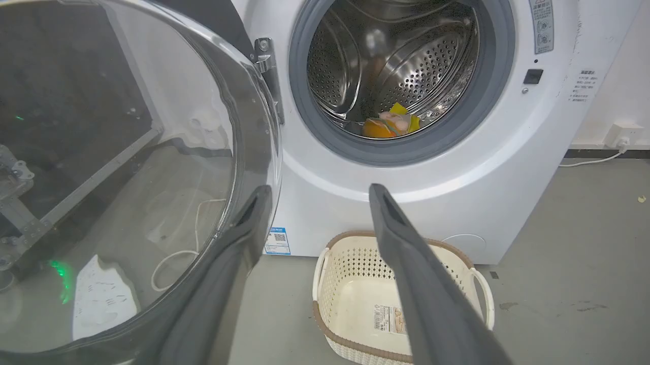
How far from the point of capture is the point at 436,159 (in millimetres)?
470

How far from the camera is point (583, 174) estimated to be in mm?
902

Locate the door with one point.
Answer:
(127, 152)

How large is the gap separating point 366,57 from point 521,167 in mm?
497

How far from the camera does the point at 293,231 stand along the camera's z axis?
61.0 centimetres

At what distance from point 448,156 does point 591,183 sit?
845mm

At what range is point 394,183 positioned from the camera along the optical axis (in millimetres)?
509

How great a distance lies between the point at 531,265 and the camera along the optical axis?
63.5 centimetres

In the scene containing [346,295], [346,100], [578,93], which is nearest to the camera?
[578,93]

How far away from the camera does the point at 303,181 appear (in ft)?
1.682

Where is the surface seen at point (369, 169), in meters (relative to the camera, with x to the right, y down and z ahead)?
(0.093, -0.015, 0.499)

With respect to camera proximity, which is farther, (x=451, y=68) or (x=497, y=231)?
(x=451, y=68)

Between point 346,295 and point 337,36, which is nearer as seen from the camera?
point 346,295

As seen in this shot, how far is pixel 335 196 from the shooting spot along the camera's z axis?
0.528 m

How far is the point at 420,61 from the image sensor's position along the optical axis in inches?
27.90

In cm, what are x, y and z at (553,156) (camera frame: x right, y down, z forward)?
(40.2, -3.5, 41.8)

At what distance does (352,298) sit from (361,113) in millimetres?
562

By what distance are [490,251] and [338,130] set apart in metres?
0.469
